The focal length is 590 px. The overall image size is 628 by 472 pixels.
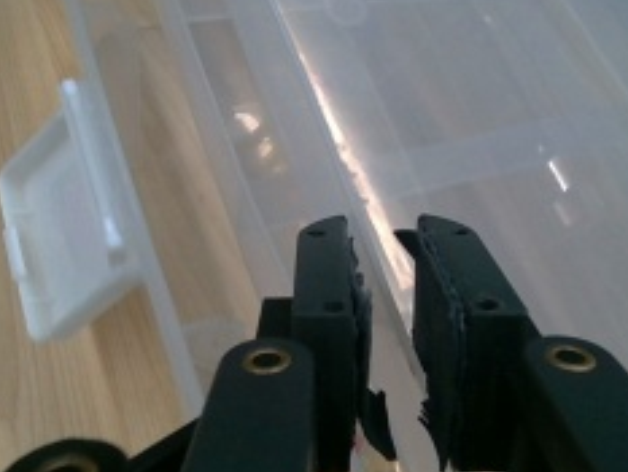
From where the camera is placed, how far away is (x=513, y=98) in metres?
0.245

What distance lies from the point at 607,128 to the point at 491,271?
19.4 cm

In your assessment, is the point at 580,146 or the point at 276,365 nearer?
the point at 276,365

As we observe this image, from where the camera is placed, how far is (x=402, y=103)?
9.31 inches

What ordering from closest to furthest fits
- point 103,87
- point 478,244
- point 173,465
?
point 173,465 → point 478,244 → point 103,87

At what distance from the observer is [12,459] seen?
0.710 feet

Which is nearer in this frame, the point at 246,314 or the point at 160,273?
the point at 160,273

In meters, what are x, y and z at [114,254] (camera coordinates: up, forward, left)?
(-0.005, 0.163, 0.054)

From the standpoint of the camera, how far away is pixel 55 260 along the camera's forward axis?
19.7cm

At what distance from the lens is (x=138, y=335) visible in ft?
0.815

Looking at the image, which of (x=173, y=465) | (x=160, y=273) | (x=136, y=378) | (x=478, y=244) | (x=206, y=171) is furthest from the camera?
(x=206, y=171)

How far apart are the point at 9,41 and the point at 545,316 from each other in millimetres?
293

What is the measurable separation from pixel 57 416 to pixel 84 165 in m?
0.111

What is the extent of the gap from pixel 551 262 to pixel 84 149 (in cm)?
16.7

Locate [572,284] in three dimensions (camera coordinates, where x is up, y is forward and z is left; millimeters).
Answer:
(-18, 216, -97)

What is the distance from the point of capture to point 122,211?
0.164 meters

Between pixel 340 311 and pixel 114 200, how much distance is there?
0.105 meters

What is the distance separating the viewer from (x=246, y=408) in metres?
0.064

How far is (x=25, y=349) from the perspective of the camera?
0.236m

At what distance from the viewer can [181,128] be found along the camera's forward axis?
0.998 ft

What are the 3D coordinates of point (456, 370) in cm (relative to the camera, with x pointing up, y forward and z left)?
(-1.8, 7.8, -1.9)

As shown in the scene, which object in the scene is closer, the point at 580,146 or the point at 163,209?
the point at 580,146

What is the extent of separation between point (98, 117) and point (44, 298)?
6.3cm
